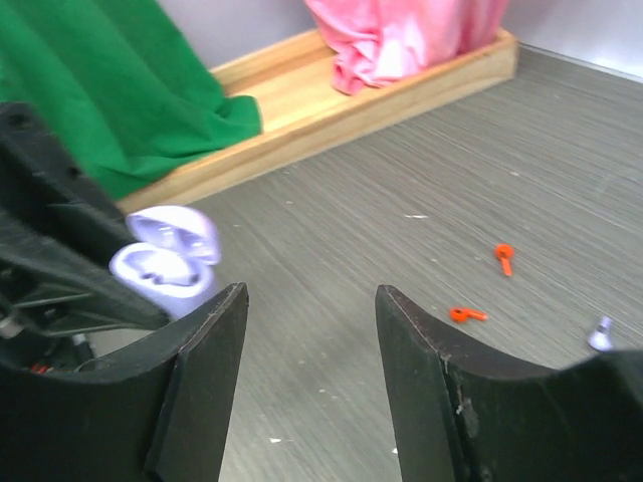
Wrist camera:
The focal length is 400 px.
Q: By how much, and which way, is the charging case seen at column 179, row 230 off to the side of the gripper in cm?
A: Left by 5.8 cm.
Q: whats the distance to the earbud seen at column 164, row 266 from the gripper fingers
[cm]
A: Approximately 7.2 cm.
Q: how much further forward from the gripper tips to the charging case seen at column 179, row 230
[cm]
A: Approximately 3.4 cm.
